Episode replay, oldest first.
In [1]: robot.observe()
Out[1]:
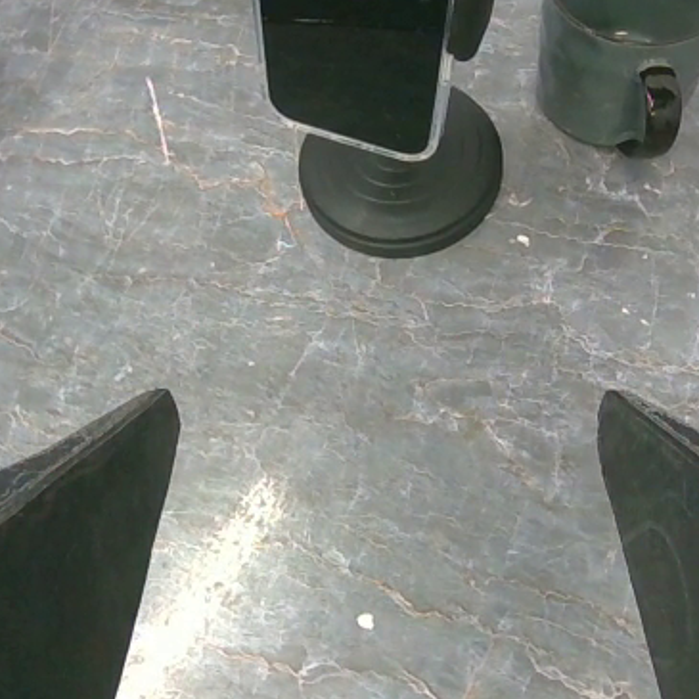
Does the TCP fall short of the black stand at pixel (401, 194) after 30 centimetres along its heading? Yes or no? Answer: No.
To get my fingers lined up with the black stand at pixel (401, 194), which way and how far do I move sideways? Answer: Right by 0.7 centimetres.
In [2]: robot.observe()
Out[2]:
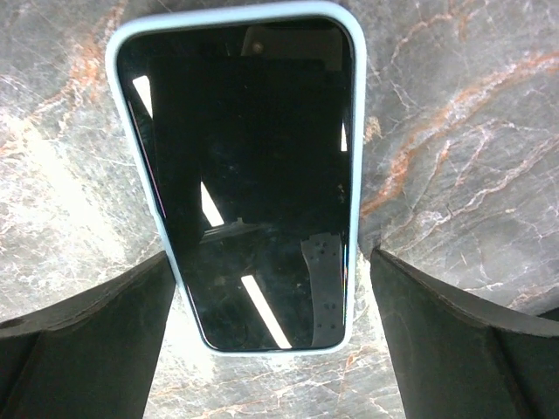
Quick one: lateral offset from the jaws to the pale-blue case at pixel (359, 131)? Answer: Right by 2.8 centimetres.
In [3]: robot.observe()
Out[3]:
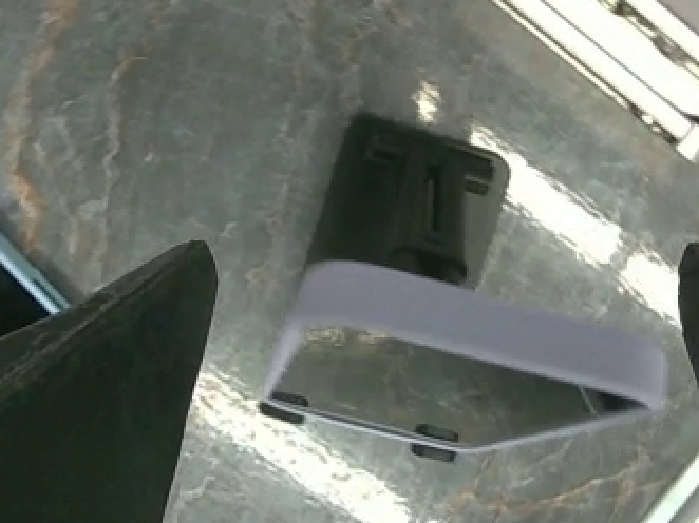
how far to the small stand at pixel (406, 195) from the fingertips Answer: 17.9 centimetres.
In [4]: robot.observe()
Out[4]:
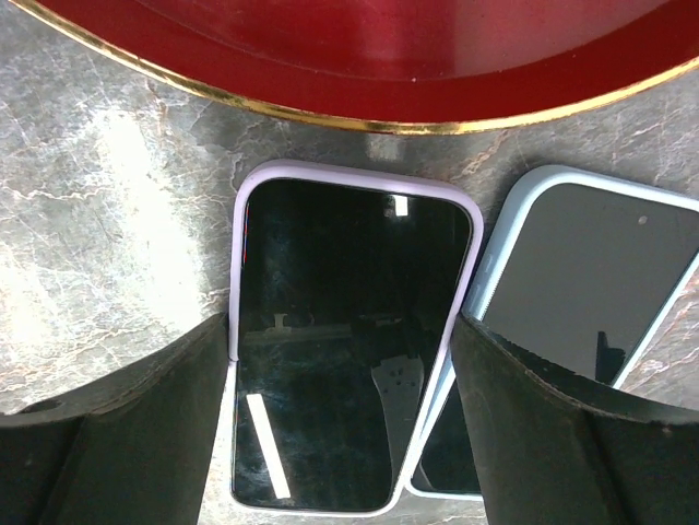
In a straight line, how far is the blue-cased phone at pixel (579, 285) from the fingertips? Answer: 8.4 centimetres.
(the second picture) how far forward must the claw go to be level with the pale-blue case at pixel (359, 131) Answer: 0.8 centimetres.
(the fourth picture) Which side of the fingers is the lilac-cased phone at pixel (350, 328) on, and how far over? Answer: Right by 0.3 centimetres.
